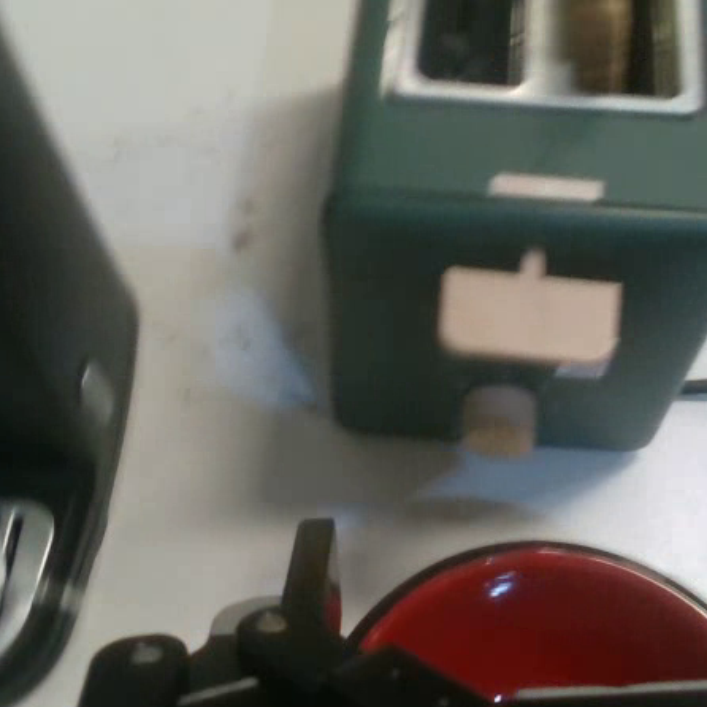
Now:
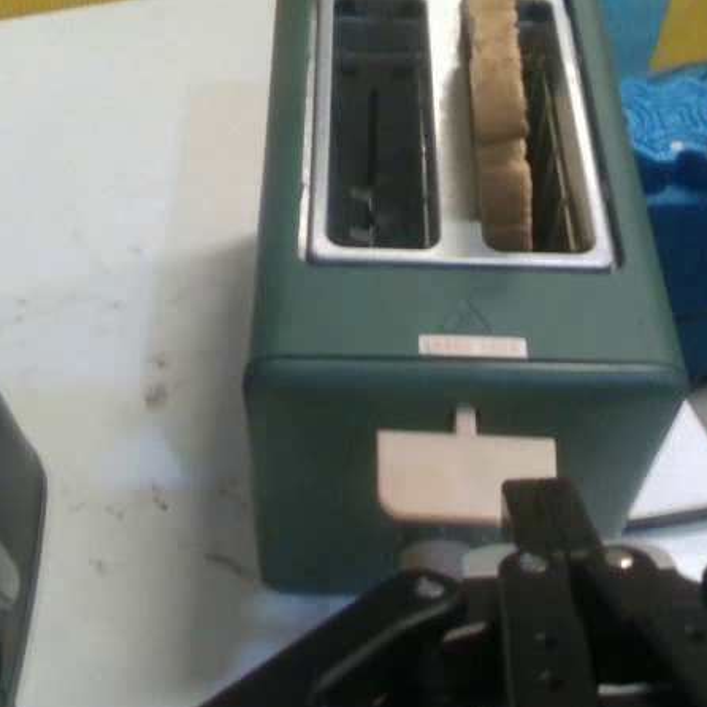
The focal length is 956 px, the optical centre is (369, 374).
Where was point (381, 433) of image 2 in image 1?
[449, 271]
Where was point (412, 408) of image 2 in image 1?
[484, 248]
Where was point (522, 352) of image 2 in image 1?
[597, 196]
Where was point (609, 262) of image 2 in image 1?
[697, 108]
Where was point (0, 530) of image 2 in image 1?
[96, 351]
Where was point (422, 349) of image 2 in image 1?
[497, 189]
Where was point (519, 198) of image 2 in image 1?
[607, 40]
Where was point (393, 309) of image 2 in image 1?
[472, 149]
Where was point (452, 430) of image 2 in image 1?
[520, 271]
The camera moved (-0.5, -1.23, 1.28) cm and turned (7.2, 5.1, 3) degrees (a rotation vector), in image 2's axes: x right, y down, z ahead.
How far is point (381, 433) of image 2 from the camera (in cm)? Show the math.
Same point in image 1: (449, 271)
Lens distortion: small
With the camera's turn undone = (449, 271) rotated by (-7.2, -5.1, -3) degrees = (361, 390)
Disparity in y = 390 - 433 = -43 px
Pixels from centre = 390 - 374 = 16 px
Depth = (focal length × move down - pixels from centre × move ahead) / disparity = (956 × (-1.23) - 16 × 1.28) / (-43) = (-1175.88 - 20.48) / (-43) = -1196.36 / (-43) = 27.8 cm
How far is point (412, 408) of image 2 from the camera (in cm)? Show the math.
Same point in image 1: (484, 248)
Lens distortion: small
With the camera's turn undone = (484, 248) rotated by (-7.2, -5.1, -3) degrees = (394, 366)
Disparity in y = 366 - 408 = -42 px
Pixels from centre = 366 - 374 = -8 px
Depth = (focal length × move down - pixels from centre × move ahead) / disparity = (956 × (-1.23) - (-8) × 1.28) / (-42) = (-1175.88 - (-10.24)) / (-42) = -1165.64 / (-42) = 27.8 cm
